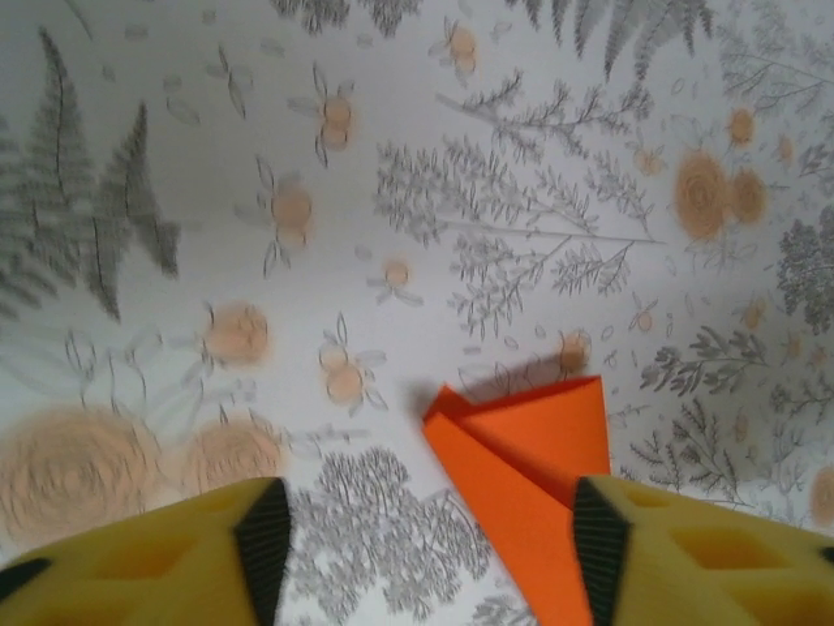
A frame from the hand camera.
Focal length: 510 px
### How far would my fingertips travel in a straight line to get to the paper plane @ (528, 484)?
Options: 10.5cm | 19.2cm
10.5cm

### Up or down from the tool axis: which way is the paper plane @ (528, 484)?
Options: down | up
down

